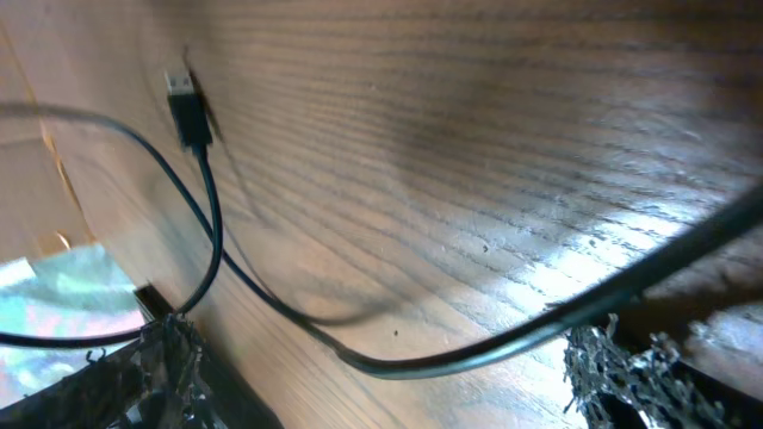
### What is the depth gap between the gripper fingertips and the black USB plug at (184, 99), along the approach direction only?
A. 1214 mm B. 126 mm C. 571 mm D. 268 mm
B

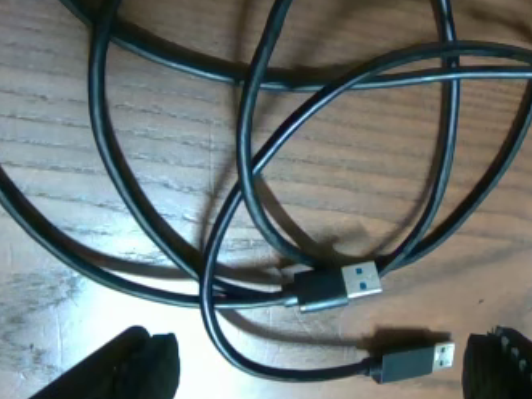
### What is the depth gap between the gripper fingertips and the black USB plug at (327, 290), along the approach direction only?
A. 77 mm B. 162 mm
A

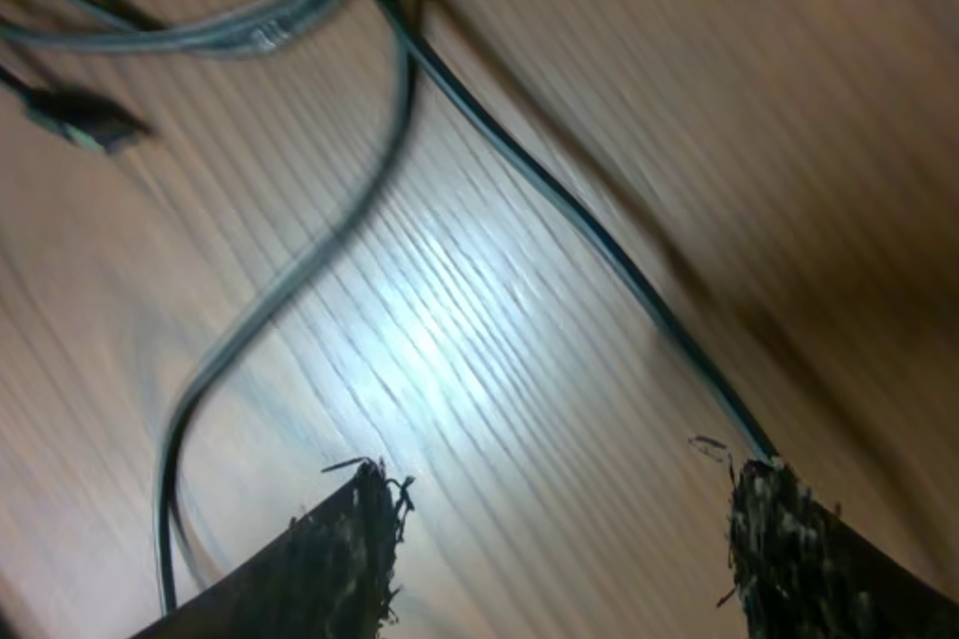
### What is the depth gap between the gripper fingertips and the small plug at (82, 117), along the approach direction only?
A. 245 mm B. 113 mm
B

